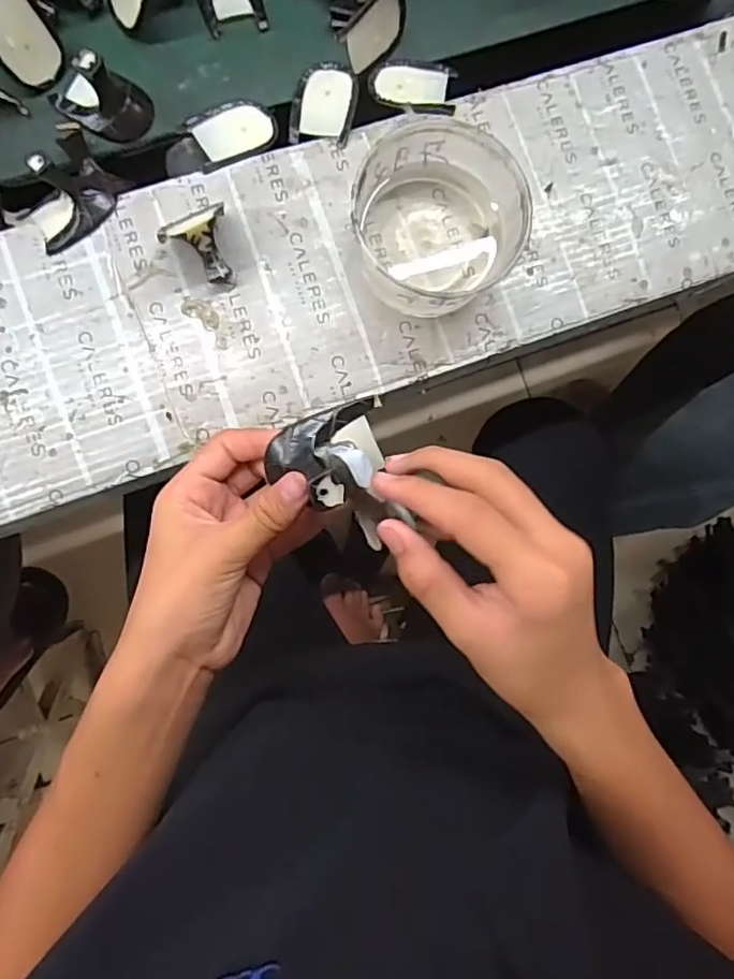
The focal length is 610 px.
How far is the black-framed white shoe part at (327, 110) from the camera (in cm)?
46.0
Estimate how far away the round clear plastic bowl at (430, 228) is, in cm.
42.3
